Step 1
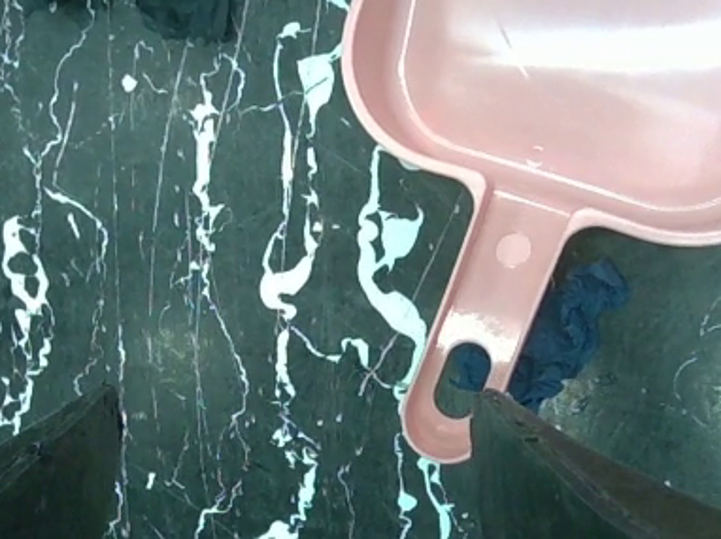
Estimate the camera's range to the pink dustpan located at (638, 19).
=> 0.214 metres.
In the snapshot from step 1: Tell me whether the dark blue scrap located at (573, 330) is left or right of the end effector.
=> Right.
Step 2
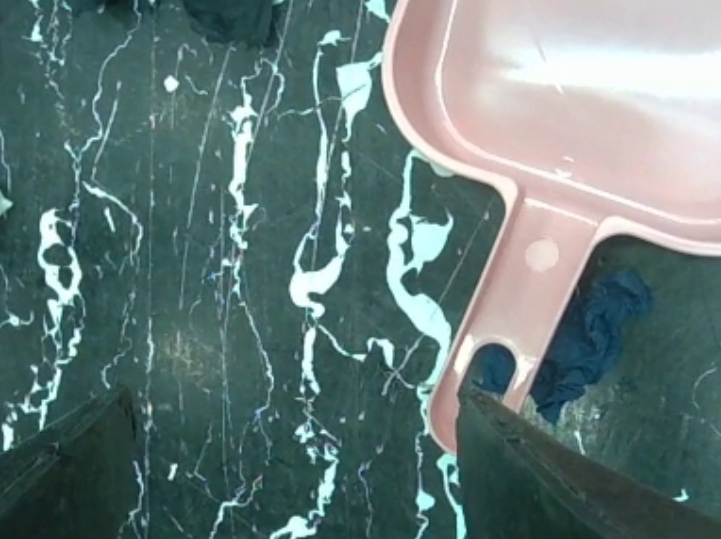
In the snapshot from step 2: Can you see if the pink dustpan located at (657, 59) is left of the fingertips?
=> Nope.
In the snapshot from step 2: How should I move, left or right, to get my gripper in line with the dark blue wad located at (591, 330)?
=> Right.
